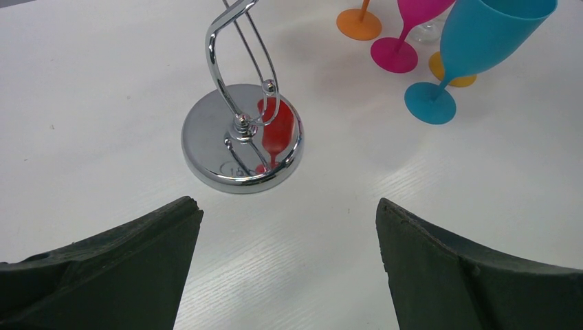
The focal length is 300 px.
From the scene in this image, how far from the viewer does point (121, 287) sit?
84mm

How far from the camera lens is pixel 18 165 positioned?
1.082 feet

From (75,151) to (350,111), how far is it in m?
0.341

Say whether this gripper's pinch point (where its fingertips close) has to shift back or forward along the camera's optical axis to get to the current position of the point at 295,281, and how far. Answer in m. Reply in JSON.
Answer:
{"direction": "forward", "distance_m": 0.152}

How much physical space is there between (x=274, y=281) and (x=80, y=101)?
32.7cm

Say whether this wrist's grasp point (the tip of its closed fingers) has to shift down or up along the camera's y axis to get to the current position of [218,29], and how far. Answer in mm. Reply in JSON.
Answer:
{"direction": "up", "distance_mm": 127}

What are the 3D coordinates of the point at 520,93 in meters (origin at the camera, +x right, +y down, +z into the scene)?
(0.340, -0.113, 0.447)

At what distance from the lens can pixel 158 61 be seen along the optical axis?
411 mm

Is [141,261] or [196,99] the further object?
[196,99]

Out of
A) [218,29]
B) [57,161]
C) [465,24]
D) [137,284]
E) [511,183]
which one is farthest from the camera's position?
[511,183]

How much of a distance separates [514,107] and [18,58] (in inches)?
27.34

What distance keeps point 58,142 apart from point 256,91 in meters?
0.241

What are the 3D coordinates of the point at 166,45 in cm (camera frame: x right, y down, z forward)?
(-18.5, -17.6, 42.5)

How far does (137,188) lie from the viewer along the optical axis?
33.0 cm

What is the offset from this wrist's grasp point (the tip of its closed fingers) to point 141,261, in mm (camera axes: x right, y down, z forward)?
(-45, 13, -55)

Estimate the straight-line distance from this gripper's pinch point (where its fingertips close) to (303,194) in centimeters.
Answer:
19.5

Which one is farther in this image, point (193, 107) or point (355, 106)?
point (355, 106)

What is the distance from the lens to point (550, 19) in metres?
0.532

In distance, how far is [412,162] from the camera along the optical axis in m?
0.376

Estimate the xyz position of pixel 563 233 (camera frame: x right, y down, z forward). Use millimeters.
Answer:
(321, 78, 353)

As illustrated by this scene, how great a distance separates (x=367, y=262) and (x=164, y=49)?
39.0 cm

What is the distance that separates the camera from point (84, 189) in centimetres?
32.4

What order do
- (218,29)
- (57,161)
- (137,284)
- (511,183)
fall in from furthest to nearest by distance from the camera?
1. (511,183)
2. (57,161)
3. (218,29)
4. (137,284)

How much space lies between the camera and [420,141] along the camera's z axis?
39.1cm

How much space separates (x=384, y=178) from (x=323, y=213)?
0.090m

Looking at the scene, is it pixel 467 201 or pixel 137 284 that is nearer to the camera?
pixel 137 284

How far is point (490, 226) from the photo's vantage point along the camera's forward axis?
34.8cm
